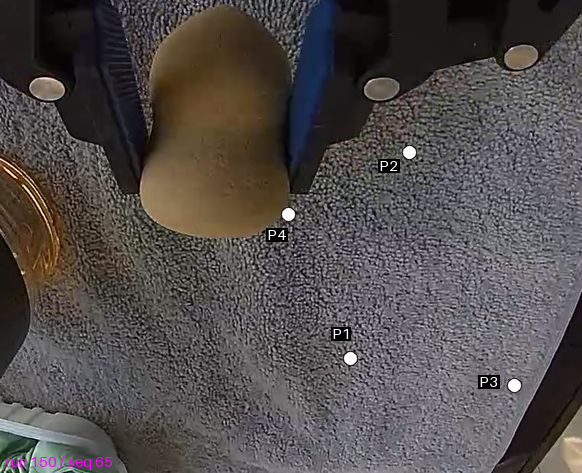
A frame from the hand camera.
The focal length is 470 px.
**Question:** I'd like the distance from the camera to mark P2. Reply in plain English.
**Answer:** About 15.5 centimetres from the camera.

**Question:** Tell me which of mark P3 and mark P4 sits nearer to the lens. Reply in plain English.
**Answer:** Mark P4, I think.

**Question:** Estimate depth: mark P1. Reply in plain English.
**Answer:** Estimated at 20.1 centimetres.

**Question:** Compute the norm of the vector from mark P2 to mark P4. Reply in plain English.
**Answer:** approx 4.8 centimetres

